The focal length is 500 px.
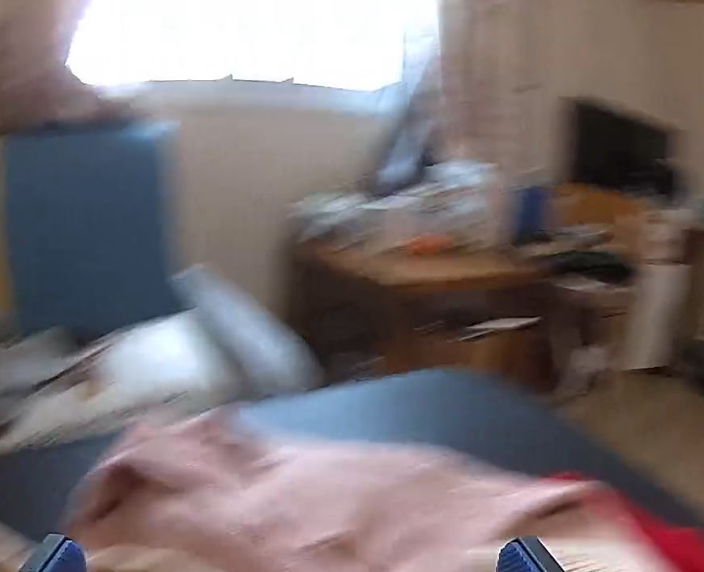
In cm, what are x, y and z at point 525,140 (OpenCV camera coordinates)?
(65.6, -56.8, 176.3)

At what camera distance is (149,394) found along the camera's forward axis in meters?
0.743

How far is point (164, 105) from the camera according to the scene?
1200 millimetres

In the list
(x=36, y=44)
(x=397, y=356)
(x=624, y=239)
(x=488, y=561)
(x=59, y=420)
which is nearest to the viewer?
(x=488, y=561)

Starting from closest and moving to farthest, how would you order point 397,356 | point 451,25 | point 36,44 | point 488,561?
point 488,561, point 36,44, point 397,356, point 451,25

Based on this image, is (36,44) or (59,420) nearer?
(59,420)

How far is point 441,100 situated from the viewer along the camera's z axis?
144.5 cm

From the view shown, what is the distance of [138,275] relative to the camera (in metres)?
0.968

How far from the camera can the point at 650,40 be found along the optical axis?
217.9cm

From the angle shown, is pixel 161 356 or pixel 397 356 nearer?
pixel 161 356

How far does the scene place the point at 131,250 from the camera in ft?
3.148

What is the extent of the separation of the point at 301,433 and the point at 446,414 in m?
0.177

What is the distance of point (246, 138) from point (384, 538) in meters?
1.234

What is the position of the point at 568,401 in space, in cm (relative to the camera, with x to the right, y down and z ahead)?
(81.8, 39.2, 171.2)

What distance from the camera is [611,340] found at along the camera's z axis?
1726 millimetres

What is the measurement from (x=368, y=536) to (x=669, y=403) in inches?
80.58

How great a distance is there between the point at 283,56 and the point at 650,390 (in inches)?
75.87

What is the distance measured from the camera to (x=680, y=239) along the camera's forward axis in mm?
1930

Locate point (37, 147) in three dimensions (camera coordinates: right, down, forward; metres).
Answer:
(-0.623, -0.319, 0.857)

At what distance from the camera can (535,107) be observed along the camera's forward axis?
1802 mm

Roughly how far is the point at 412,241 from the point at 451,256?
0.375ft

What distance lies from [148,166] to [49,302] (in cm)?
35.3

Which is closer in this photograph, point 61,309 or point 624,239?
point 61,309
